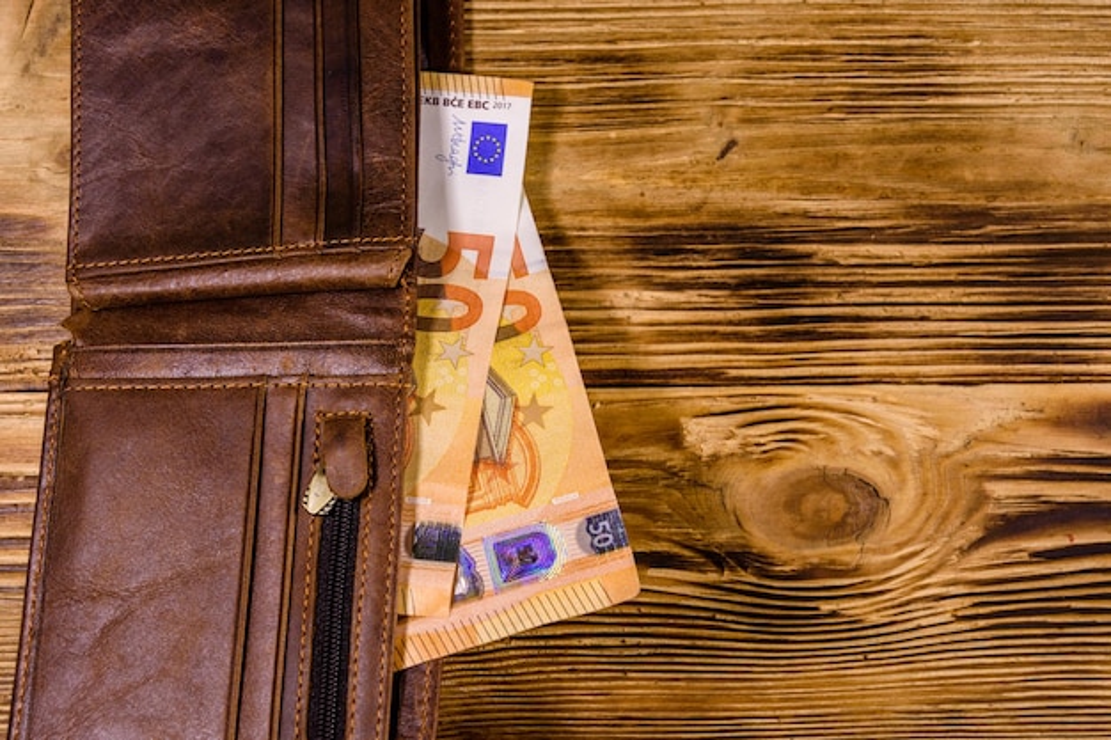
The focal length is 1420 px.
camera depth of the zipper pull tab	33.9 centimeters
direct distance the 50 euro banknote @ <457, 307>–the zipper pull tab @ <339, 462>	6.2 centimeters
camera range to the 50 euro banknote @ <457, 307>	38.1 centimeters
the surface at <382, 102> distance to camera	35.4 centimeters
